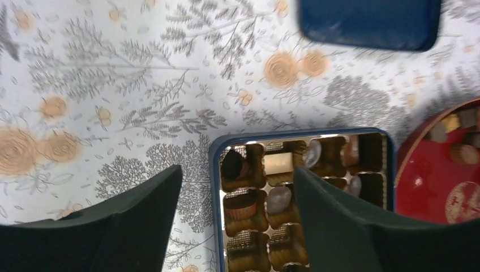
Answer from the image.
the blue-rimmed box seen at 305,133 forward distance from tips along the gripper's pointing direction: 6.8 cm.
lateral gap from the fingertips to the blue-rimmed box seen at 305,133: 6.2 cm right.
